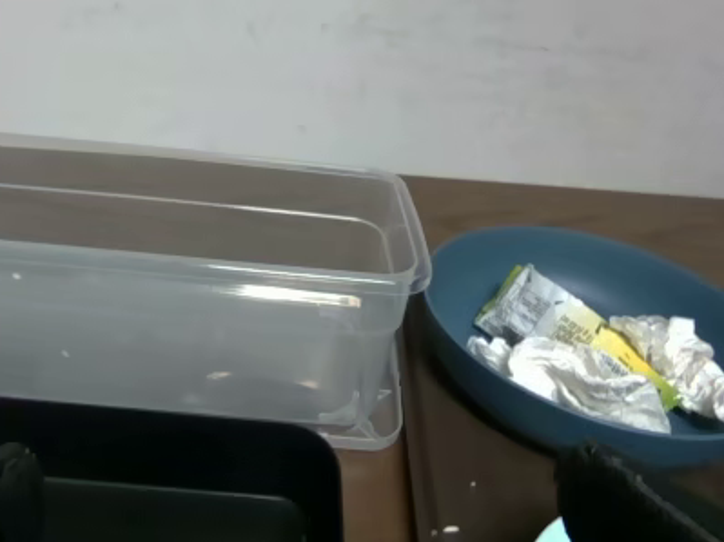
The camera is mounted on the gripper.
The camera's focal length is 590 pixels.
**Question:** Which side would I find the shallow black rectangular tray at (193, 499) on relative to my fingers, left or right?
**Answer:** left

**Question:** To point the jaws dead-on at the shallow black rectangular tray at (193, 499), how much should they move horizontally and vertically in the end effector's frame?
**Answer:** 4.7cm to the left, 14.5cm down

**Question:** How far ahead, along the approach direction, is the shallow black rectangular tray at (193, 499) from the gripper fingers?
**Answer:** about 12.5cm

